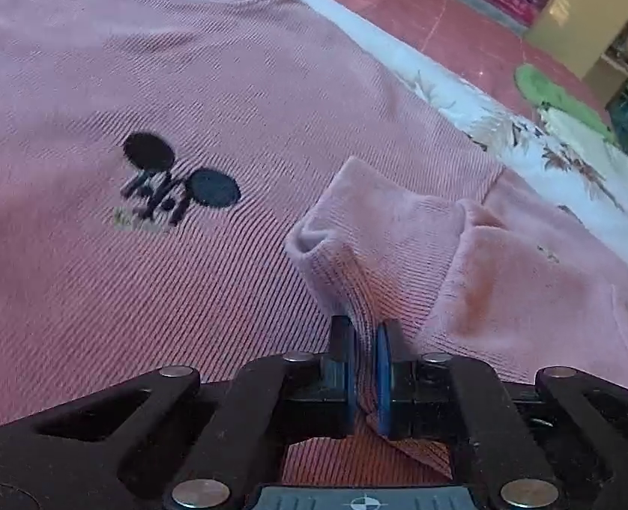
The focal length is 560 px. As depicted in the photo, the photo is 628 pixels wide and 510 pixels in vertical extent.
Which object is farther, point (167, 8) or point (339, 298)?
point (167, 8)

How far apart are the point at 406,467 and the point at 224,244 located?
76mm

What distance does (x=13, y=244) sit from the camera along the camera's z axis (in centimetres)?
12.2

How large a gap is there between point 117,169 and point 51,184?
2.2 centimetres

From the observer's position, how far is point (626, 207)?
12.73 inches

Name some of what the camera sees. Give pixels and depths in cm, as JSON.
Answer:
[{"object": "logo", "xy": [174, 189], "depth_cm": 16.0}]

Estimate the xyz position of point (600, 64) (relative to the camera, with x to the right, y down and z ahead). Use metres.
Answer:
(1.293, -0.852, 2.203)

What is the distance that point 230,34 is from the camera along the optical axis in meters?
0.238

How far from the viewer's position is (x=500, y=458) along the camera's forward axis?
0.210 feet

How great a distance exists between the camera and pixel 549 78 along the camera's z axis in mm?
1474

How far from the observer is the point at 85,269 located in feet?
0.420

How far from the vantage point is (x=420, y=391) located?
0.095 m

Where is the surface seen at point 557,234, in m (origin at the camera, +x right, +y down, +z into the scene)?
(0.095, -0.007, 0.205)

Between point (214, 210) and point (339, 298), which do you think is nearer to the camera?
point (339, 298)

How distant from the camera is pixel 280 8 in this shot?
277 mm

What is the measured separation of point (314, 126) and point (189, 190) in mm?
69

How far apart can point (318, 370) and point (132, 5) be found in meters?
0.193

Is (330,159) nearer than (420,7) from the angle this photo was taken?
Yes
